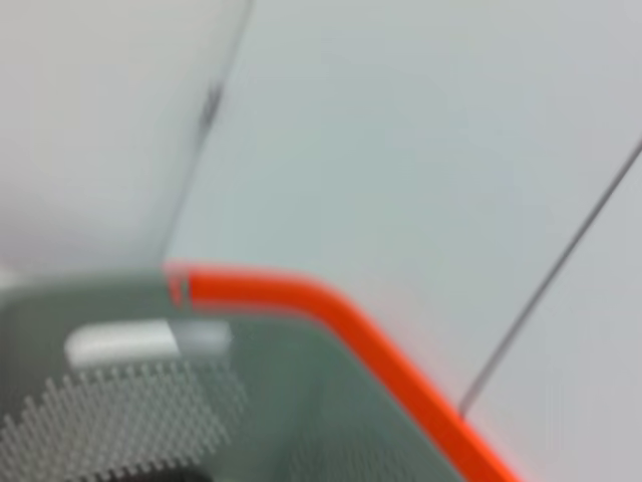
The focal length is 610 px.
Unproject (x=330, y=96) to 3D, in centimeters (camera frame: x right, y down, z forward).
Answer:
(0.3, -13.0, 53.8)

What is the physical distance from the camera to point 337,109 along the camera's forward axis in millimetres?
531

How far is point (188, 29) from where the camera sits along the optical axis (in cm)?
62.0

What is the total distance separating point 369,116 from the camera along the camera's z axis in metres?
0.502

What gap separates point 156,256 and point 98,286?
0.443 meters

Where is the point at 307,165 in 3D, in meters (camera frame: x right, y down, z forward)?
(-0.018, -0.073, 0.559)

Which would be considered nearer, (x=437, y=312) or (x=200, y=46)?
(x=437, y=312)

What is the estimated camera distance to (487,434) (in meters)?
0.393

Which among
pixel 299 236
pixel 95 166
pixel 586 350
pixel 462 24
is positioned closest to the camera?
pixel 586 350

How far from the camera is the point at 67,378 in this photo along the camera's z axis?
0.358m

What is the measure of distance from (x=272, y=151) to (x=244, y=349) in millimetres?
236

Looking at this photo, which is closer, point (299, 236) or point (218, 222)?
point (299, 236)

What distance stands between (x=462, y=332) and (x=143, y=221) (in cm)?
44.7

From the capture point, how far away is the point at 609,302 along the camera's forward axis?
34.7 cm

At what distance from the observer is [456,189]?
17.03 inches

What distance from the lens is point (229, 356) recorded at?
0.428 m

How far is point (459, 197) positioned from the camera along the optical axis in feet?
1.411

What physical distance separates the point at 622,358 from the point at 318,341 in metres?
0.201

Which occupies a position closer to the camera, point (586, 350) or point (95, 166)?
point (586, 350)

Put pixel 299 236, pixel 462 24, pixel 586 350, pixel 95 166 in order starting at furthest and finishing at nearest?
pixel 95 166
pixel 299 236
pixel 462 24
pixel 586 350

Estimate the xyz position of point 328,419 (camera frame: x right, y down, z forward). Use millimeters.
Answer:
(1, 132, 461)

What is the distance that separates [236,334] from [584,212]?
0.236m

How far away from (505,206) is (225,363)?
0.720ft
